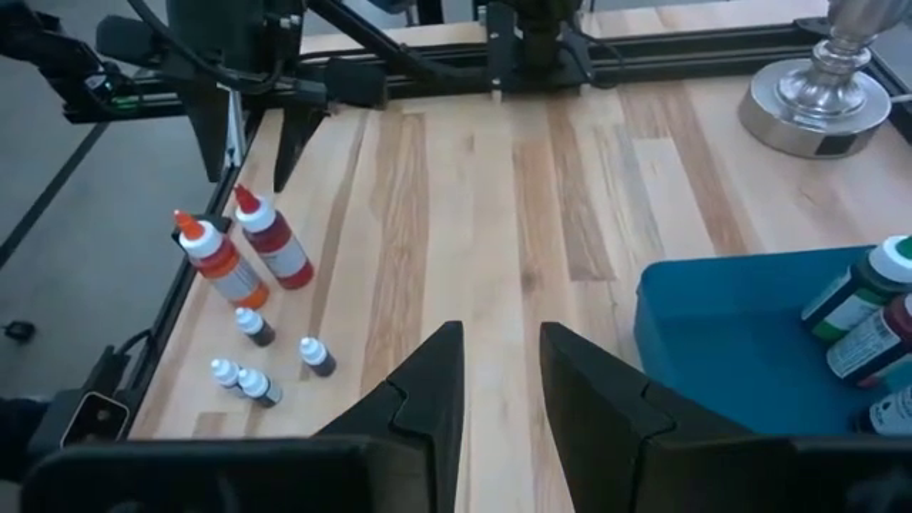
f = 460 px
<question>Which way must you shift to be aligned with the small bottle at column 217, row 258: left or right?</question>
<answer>From what I can see, left.</answer>
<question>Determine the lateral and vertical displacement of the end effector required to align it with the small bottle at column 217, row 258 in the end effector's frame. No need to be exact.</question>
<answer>It's 20 centimeters left and 7 centimeters down.</answer>
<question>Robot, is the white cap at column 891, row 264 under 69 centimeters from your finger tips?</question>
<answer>Yep</answer>
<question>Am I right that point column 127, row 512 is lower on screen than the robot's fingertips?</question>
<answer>Yep.</answer>
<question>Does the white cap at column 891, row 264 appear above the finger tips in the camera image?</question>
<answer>Yep.</answer>
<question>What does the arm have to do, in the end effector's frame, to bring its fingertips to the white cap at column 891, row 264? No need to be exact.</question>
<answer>The gripper should go 26 centimeters right, 5 centimeters down and 17 centimeters forward.</answer>
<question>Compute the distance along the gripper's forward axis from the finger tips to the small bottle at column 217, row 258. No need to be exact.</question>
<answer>25 centimeters along the approach axis.</answer>
